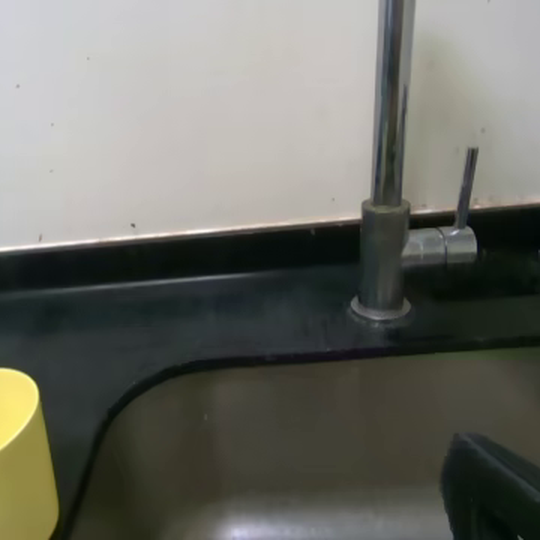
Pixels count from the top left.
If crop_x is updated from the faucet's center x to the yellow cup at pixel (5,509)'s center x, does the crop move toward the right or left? left
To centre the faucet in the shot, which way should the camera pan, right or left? right
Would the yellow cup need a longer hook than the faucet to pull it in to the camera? no
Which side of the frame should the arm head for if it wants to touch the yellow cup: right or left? left
